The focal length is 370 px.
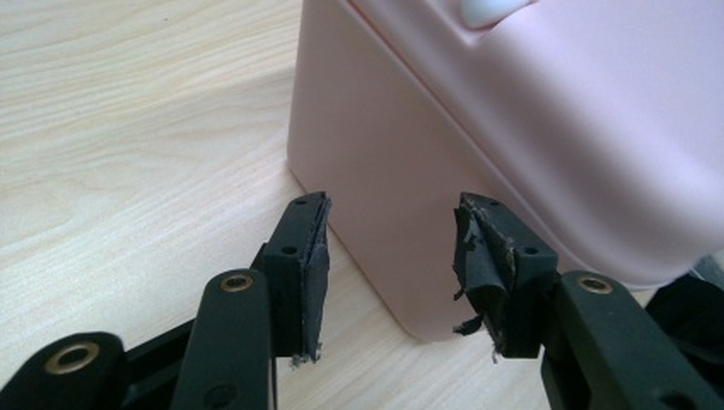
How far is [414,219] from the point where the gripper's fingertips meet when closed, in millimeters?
22

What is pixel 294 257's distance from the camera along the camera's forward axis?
74mm

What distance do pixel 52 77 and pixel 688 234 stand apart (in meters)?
0.30

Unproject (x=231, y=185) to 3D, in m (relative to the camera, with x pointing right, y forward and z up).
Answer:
(-0.076, 0.215, 0.011)

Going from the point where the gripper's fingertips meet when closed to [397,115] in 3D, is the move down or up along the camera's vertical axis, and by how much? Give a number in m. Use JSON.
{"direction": "up", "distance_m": 0.037}

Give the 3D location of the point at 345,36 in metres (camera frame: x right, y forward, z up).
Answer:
(-0.005, 0.121, 0.055)

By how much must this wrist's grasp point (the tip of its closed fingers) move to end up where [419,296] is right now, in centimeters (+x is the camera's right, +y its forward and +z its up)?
(1.6, 5.4, -3.4)

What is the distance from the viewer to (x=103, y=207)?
0.626 ft

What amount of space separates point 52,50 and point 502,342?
0.967ft

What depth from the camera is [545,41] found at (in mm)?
84

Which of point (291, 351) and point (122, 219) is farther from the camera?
point (122, 219)

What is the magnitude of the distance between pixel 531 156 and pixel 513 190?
0.01 metres

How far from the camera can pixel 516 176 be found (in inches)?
3.75

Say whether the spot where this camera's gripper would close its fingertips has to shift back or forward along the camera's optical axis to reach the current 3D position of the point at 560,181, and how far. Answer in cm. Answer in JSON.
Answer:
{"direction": "back", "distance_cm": 2.3}

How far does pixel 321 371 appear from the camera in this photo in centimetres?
18.1

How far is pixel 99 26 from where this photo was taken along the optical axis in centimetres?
24.5

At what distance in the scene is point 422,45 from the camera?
3.86 inches

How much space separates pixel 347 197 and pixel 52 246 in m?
0.14

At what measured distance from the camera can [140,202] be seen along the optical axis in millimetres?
197

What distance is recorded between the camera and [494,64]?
87mm

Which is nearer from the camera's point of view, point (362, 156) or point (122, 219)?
point (362, 156)

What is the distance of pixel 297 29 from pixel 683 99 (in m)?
0.27

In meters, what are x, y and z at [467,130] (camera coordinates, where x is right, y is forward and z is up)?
(0.028, 0.100, 0.020)

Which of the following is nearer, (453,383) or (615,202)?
(615,202)

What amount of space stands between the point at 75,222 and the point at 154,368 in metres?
0.16

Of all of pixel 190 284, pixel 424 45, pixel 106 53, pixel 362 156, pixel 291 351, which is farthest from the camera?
pixel 106 53

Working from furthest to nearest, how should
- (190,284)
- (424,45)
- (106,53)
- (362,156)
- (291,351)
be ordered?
(106,53) → (190,284) → (362,156) → (424,45) → (291,351)
